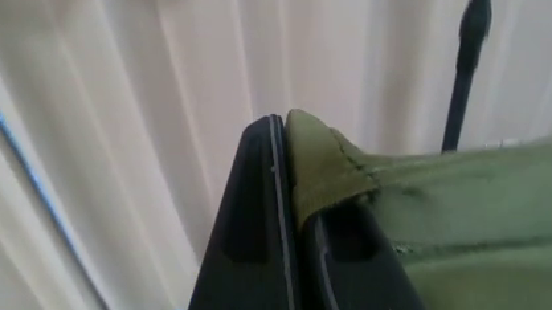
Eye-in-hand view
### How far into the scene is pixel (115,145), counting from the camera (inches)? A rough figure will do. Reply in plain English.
Seen from the camera, pixel (115,145) lies at a depth of 28 inches.

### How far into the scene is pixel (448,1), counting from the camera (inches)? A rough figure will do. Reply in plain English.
Seen from the camera, pixel (448,1) lies at a depth of 31 inches.

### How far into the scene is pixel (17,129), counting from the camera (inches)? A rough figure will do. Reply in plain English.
Seen from the camera, pixel (17,129) lies at a depth of 23 inches.

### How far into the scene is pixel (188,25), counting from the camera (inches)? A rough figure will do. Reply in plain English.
Seen from the camera, pixel (188,25) lies at a depth of 26 inches.

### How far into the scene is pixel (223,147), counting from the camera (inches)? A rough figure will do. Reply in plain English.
Seen from the camera, pixel (223,147) lies at a depth of 32 inches.

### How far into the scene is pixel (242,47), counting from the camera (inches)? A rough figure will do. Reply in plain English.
Seen from the camera, pixel (242,47) lies at a depth of 26 inches.

